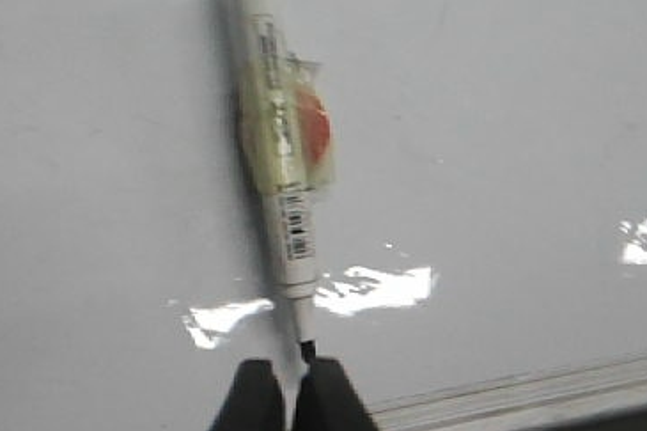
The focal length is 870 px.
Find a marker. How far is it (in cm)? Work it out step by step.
Pixel: (284, 130)
Edges: (243, 145), (328, 138)
Apparent size = sqrt((328 - 243)^2 + (145 - 138)^2) = 85 px
Real size: about 2.8 cm
Distance from the camera = focal length * real size / apparent size = 870 * 2.8 / 85 = 28.7 cm
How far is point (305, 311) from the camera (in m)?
0.278
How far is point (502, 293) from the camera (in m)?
0.307
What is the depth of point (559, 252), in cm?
31.4
